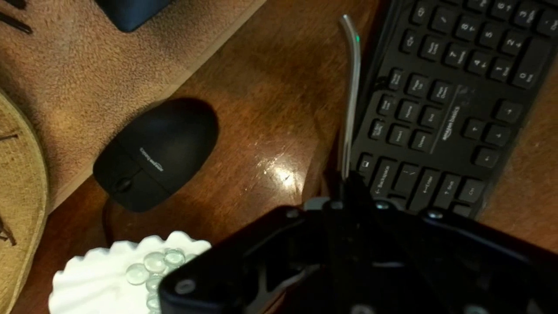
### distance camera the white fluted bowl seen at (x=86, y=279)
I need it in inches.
approx. 10.3 in

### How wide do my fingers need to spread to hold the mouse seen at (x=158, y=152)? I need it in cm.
approx. 6.1 cm

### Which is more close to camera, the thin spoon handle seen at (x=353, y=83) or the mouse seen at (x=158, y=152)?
the thin spoon handle

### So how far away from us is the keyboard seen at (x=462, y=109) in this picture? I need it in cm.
approx. 24.3 cm

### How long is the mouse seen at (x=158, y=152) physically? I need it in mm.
approx. 105 mm

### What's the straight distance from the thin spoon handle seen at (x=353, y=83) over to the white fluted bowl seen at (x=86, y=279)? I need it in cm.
approx. 25.9 cm

